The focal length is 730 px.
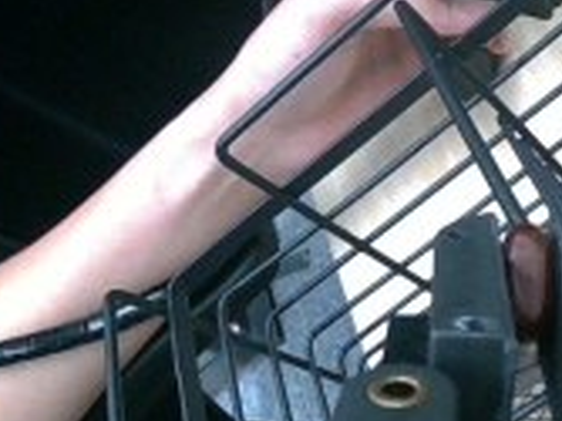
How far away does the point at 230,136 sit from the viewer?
0.180 m

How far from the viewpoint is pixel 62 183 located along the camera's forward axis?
130.6 cm

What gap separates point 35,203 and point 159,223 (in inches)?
39.43

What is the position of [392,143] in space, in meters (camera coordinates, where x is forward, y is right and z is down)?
(0.368, 0.057, -0.034)

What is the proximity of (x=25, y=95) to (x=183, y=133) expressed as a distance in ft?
3.309

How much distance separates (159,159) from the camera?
0.323m

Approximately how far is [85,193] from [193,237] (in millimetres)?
1034

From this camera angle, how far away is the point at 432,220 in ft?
1.075

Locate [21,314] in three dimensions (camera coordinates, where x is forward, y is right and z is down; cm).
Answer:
(34.2, -10.6, 4.5)

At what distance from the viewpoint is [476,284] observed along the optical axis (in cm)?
8.4

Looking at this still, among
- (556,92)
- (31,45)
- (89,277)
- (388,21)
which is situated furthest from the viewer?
(31,45)

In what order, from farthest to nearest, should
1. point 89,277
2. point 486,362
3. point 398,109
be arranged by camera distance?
1. point 89,277
2. point 398,109
3. point 486,362

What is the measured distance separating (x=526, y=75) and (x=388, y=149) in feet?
0.265

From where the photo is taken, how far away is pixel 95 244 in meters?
0.331

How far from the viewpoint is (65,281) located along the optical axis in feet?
1.103

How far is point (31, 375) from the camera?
1.138ft

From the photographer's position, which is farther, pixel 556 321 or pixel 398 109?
pixel 398 109

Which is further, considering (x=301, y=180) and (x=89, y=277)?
(x=89, y=277)

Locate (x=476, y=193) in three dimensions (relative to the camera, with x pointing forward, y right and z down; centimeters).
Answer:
(31.6, 8.7, -0.8)

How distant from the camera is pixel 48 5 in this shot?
113.7cm

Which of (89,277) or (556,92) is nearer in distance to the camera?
(556,92)

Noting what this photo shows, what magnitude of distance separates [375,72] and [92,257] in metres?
0.142
